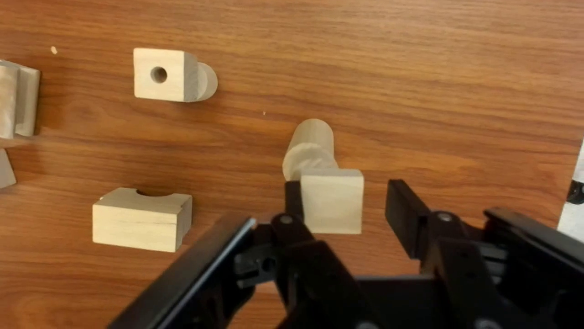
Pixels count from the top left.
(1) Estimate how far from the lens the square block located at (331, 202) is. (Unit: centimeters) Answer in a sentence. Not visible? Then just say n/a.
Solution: The distance from the camera to the square block located at (331, 202) is 16.0 cm.
